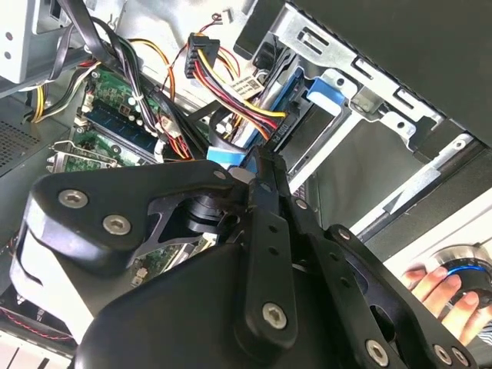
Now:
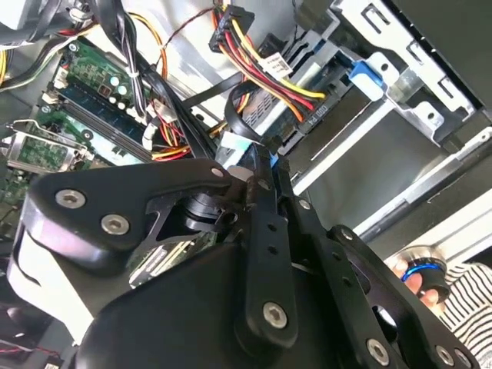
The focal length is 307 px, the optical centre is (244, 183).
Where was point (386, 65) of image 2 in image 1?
[342, 80]
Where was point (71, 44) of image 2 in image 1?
[93, 73]
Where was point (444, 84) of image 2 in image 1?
[401, 96]
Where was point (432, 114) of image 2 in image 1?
[402, 123]
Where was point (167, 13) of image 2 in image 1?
[173, 33]
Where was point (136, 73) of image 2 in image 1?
[140, 96]
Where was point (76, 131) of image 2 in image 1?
[107, 147]
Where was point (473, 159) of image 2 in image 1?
[450, 168]
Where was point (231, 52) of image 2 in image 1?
[200, 79]
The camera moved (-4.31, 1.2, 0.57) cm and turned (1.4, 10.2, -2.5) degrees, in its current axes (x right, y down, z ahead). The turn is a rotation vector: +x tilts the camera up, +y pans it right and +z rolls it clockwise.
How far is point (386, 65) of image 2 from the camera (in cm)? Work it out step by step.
Same point in image 1: (342, 80)
Lens distortion: small
With the camera's turn undone = (342, 80) rotated by (-1.4, -10.2, 2.5) degrees = (288, 95)
Parallax in x = 288 - 386 = -98 px
Pixels from centre = 288 - 244 = 44 px
Depth = (focal length * move right - pixels from centre * move ahead) / parallax = (307 * (-4.31) - 44 * 0.57) / (-98) = (-1323.17 - 25.08) / (-98) = -1348.25 / (-98) = 13.8 cm
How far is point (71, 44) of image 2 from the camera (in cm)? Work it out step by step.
Same point in image 1: (93, 73)
Lens distortion: small
With the camera's turn undone = (93, 73) rotated by (-1.4, -10.2, 2.5) degrees = (25, 61)
Parallax in x = 25 - 71 = -46 px
Pixels from centre = 25 - 244 = -219 px
Depth = (focal length * move right - pixels from centre * move ahead) / parallax = (307 * (-4.31) - (-219) * 0.57) / (-46) = (-1323.17 - (-124.83)) / (-46) = -1198.34 / (-46) = 26.1 cm
